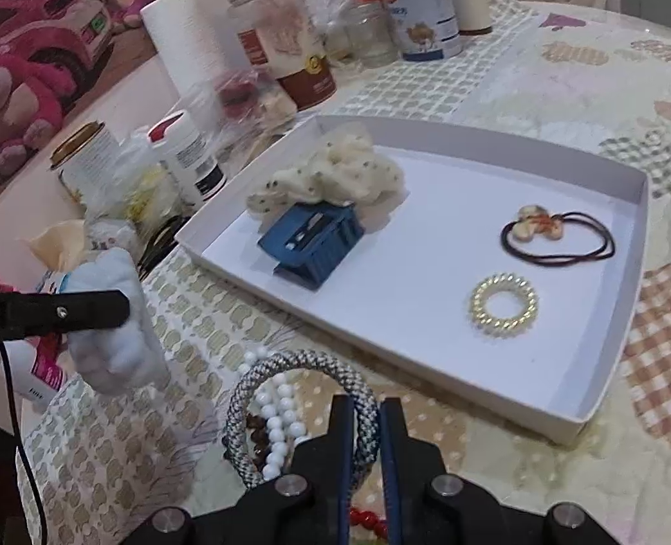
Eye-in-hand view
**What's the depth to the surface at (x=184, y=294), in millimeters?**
Approx. 331 mm.

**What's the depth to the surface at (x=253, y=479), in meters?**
Approx. 0.121 m.

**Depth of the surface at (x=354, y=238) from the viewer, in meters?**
Approx. 0.292 m.

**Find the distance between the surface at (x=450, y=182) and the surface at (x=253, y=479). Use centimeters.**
Approx. 27.4 cm.

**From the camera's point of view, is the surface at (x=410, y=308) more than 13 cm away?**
Yes.

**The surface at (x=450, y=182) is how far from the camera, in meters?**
Approx. 0.315 m.

